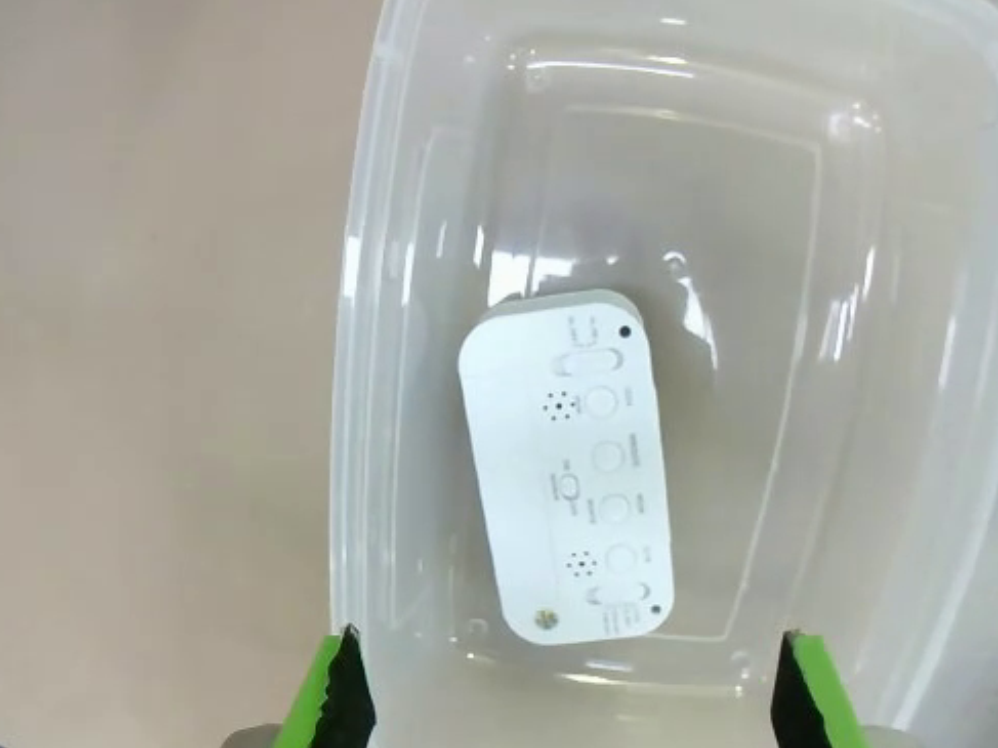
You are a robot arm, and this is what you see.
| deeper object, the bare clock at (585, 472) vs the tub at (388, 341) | the bare clock |
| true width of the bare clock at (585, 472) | 0.072 m |
